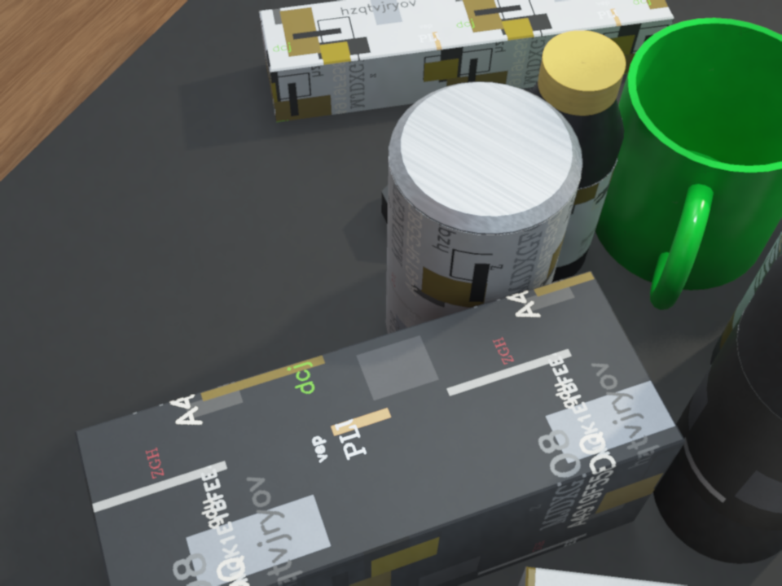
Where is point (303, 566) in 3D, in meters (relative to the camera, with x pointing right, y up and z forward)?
(-0.027, -0.083, 0.313)

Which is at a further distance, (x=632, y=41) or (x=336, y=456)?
(x=632, y=41)

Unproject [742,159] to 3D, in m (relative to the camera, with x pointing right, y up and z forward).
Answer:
(0.166, 0.063, 0.483)

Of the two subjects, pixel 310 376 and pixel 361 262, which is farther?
pixel 361 262

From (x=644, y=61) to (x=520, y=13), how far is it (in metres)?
0.092

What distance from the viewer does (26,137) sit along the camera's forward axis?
138.8 cm

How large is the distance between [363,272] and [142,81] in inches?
6.37

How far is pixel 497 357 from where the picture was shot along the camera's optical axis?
352mm

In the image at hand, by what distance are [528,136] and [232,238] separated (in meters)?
0.175

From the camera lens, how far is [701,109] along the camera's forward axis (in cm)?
47.5

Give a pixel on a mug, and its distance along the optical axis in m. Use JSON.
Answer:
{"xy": [709, 117], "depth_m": 0.478}

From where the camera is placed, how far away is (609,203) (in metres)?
0.453

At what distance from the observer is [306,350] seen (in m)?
0.443

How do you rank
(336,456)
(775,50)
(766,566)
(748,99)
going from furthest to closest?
(748,99)
(775,50)
(766,566)
(336,456)

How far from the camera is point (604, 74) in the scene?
36.8 centimetres

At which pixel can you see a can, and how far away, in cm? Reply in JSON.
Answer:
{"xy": [475, 199], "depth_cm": 33.5}

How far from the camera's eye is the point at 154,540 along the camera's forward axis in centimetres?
31.7

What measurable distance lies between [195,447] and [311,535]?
0.049 meters

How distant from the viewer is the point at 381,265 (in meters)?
0.467
